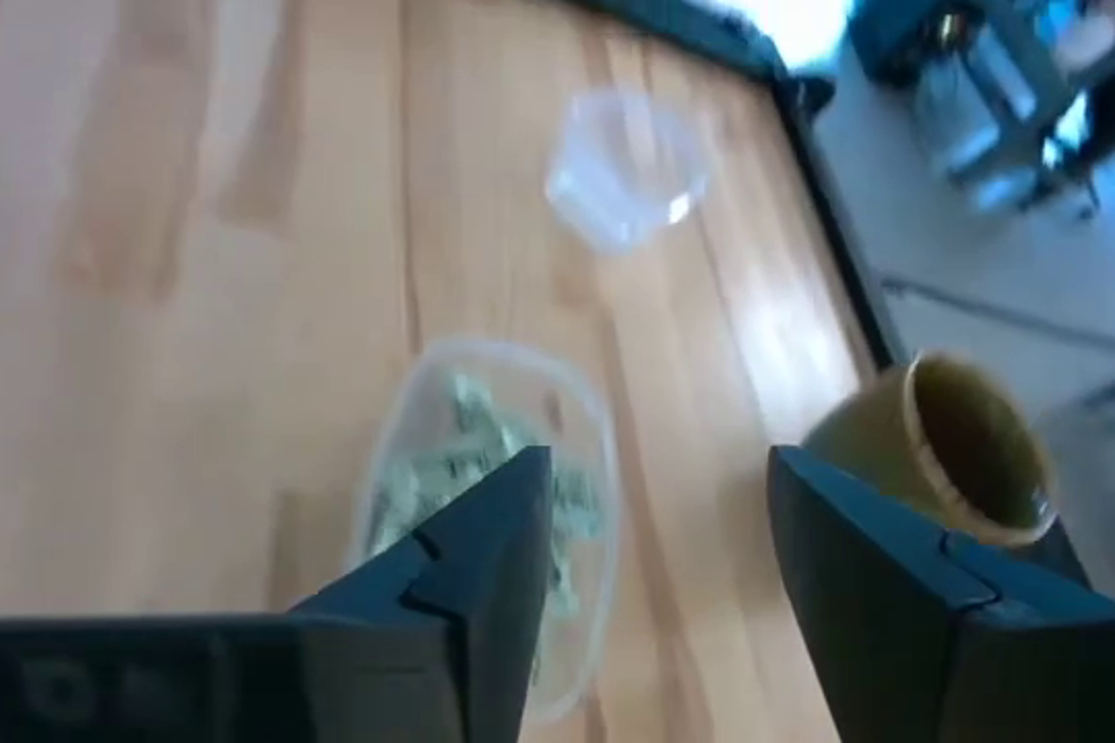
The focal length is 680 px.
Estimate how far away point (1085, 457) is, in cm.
257.5
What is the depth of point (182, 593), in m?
0.230
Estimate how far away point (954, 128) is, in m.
3.341
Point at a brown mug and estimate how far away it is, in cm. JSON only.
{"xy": [938, 401], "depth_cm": 35.9}
